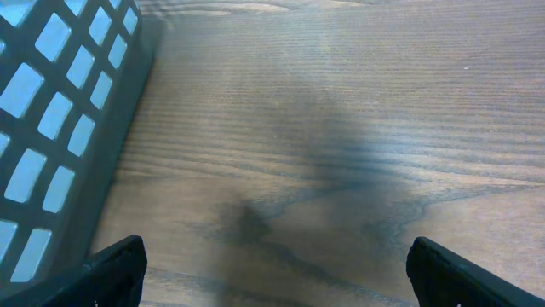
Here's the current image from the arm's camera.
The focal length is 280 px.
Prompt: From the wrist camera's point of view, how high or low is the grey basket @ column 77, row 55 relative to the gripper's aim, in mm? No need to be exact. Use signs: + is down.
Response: -53

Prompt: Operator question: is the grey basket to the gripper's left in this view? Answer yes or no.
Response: yes

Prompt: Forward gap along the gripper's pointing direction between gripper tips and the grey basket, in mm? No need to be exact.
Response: 101

